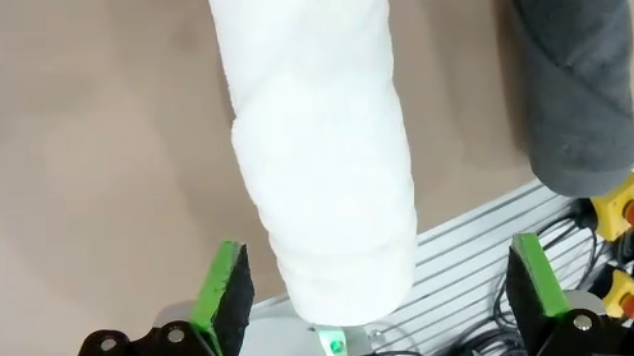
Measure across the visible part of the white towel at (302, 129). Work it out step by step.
Actual span ~ 8.1 cm
Opposite edges: (231, 141), (401, 113)
Span in the image = sqrt((401 - 231)**2 + (141 - 113)**2) = 172 px
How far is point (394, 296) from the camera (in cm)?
24.8
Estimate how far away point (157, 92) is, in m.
0.238
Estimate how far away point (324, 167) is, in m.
0.205
